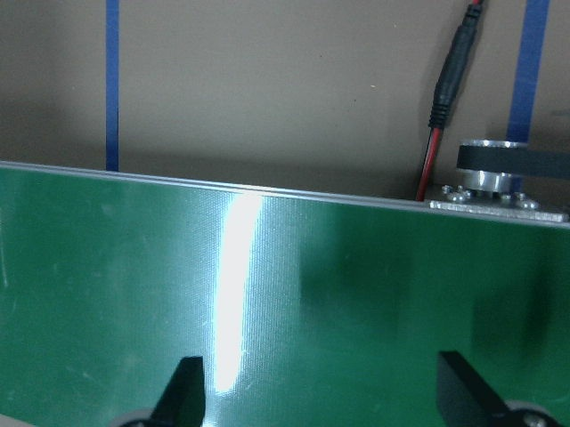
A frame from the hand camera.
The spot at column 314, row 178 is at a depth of 23.6 cm.
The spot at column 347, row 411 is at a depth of 18.1 cm.
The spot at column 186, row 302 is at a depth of 19.8 cm.
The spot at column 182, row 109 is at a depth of 25.5 cm.
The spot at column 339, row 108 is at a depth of 22.6 cm.
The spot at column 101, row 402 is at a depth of 22.1 cm.
